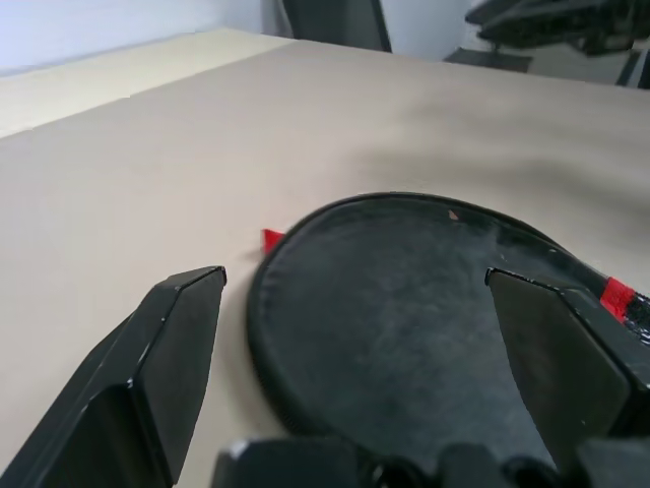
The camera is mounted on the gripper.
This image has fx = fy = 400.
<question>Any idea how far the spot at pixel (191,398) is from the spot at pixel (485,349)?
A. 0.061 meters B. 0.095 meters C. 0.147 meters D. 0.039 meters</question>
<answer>C</answer>
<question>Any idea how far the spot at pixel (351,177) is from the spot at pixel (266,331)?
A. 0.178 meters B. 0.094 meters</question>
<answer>A</answer>
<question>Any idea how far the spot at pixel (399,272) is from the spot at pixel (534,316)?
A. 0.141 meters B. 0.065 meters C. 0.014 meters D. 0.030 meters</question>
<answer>A</answer>
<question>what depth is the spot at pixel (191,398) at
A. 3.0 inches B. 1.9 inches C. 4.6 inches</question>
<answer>A</answer>
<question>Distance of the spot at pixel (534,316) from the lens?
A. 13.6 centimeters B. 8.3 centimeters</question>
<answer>B</answer>
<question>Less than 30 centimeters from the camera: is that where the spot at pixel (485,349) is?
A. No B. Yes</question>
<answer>B</answer>
